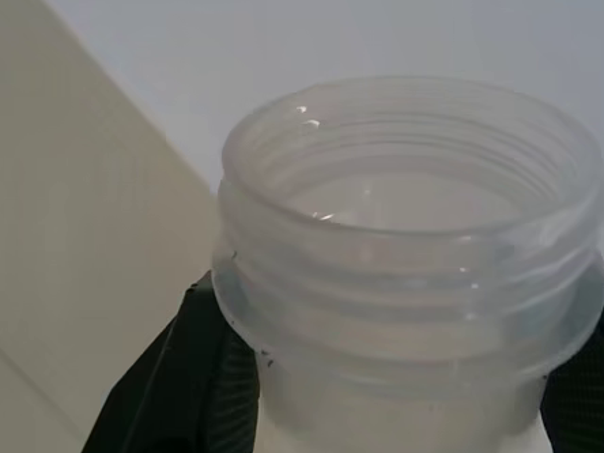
Input: depth of point (151, 354)
Answer in centimetres. Roughly is fine. Return JSON.
Output: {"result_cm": 7}
Input: Tell me if point (546, 363) is beyond 4 cm from the camera. Return JSON.
Output: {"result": true}
Input: Would you say point (199, 403) lies more than 4 cm from where the camera is? Return JSON.
Output: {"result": true}
Input: How far is point (546, 363) to point (151, 354) in centimetres? Roughly is fine. Return JSON.
Output: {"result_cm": 5}
Input: How much distance separates the camera from point (128, 380) in centimetres? Roughly is fine. Return JSON.
Output: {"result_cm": 6}
